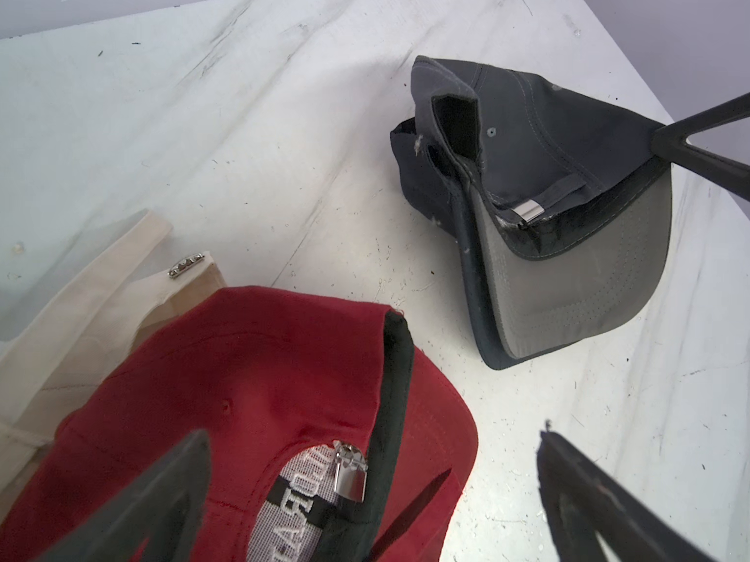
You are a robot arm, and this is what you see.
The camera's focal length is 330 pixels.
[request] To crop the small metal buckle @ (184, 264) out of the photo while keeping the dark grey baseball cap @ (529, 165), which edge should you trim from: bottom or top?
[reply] bottom
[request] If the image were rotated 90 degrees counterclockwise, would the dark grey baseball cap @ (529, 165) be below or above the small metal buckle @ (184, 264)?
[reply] above
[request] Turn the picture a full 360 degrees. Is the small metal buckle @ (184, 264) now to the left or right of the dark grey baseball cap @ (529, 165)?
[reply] left
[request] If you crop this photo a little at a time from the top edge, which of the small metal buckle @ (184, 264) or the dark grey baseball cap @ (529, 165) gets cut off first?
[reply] the dark grey baseball cap
